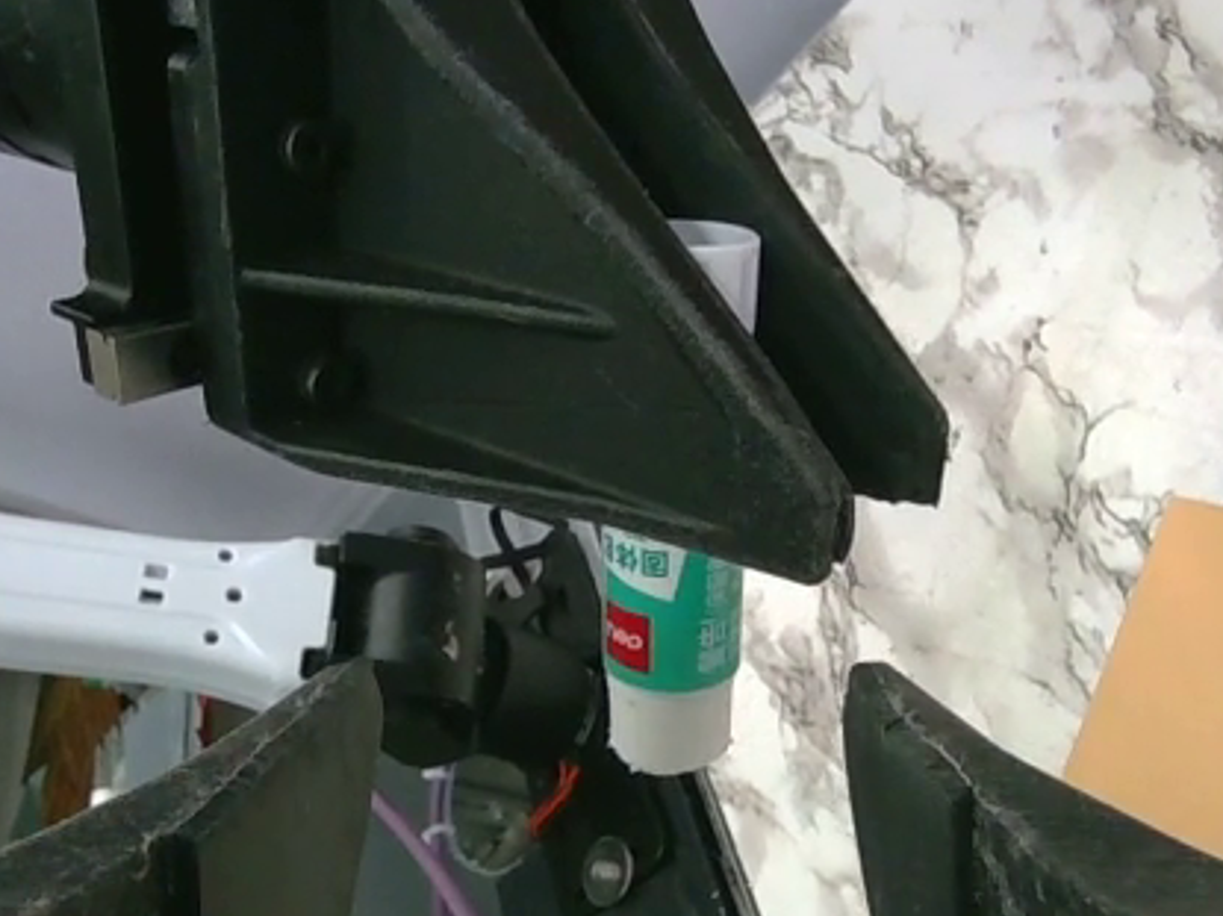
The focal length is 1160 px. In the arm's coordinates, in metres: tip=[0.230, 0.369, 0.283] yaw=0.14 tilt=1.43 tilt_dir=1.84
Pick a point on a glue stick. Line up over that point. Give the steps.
Glue stick: pixel (673, 602)
Spot straight below the gripper: (664, 712)
Gap right in the image ≈ 0.010 m
Gap up in the image ≈ 0.010 m
Image right, in the arm's axes = (cos(yaw), sin(yaw)) = (cos(0.14), sin(0.14)) = (0.990, 0.140)
Image up, in the arm's axes = (-sin(yaw), cos(yaw)) = (-0.140, 0.990)
Move = gap right × image right + gap up × image up = 0.010 × (0.990, 0.140) + 0.010 × (-0.140, 0.990) = (0.009, 0.011) m
New position = tip + move = (0.230, 0.369) + (0.009, 0.011) = (0.239, 0.380) m
Distance to move = √(0.009² + 0.011²) = 0.014 m
Already lined up (within 0.02 m)? 0.014 < 0.02, so yes
